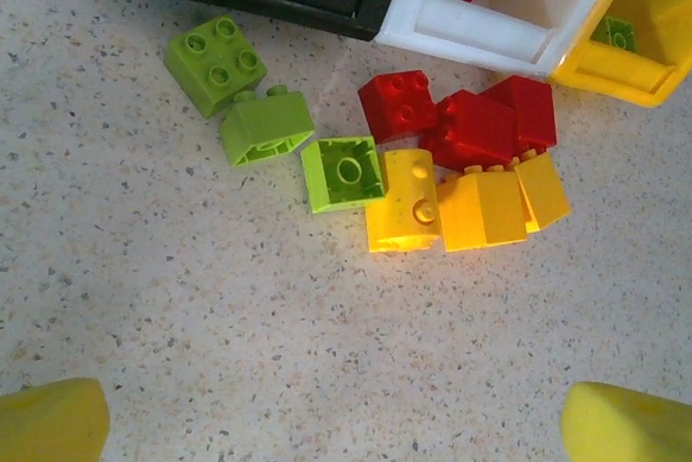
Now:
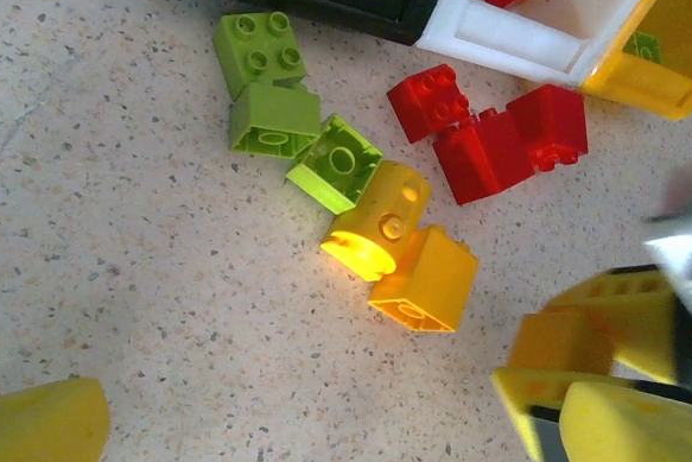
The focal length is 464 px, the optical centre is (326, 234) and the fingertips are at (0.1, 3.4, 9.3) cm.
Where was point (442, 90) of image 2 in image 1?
[412, 92]
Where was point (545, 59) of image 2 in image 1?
[510, 51]
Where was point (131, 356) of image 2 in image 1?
[85, 365]
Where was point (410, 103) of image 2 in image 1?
[378, 103]
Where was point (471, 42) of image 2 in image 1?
[432, 35]
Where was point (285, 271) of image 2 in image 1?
[244, 274]
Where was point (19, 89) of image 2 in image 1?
out of view
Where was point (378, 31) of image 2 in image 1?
[334, 28]
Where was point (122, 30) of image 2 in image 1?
[69, 34]
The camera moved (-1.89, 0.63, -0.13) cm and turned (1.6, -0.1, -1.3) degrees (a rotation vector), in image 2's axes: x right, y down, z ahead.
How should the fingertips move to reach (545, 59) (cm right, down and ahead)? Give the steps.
In image 1: (510, 51)
Lens distortion: small
With the camera's turn undone = (510, 51) rotated by (-1.6, 0.1, 1.3) degrees = (513, 70)
Shift in x = 513 - 545 = -32 px
Pixels from centre = 513 - 326 = 187 px
Depth = (focal length * move right - pixels from centre * move ahead) / shift = (464 * (-1.89) - 187 * (-0.13)) / (-32) = (-876.96 - (-24.31)) / (-32) = -852.65 / (-32) = 26.6 cm
Right of the camera ≈ 12.8 cm
Down from the camera ≈ -10.2 cm
From the fingertips = (right, down, depth) - fingertips = (12.8, -10.2, 26.6) - (0.1, 3.4, 9.3) = (12.7, -13.6, 17.3) cm
Between the fingers? no
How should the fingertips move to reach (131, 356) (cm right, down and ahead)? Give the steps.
In image 1: (85, 365)
Lens distortion: small
With the camera's turn undone = (85, 365) rotated by (-1.6, 0.1, 1.3) degrees = (81, 373)
Shift in x = 81 - 131 = -50 px
Pixels from centre = 81 - 326 = -245 px
Depth = (focal length * move right - pixels from centre * move ahead) / shift = (464 * (-1.89) - (-245) * (-0.13)) / (-50) = (-876.96 - 31.85) / (-50) = -908.81 / (-50) = 18.2 cm
Right of the camera = (x - centre x) * depth / focal length = (131 - 326) * 18.2 / 464 = -7.6 cm
Down from the camera = (y - centre y) * depth / focal length = (356 - 234) * 18.2 / 464 = 4.8 cm
From the fingertips = (right, down, depth) - fingertips = (-7.6, 4.8, 18.2) - (0.1, 3.4, 9.3) = (-7.7, 1.4, 8.9) cm
Between the fingers? no
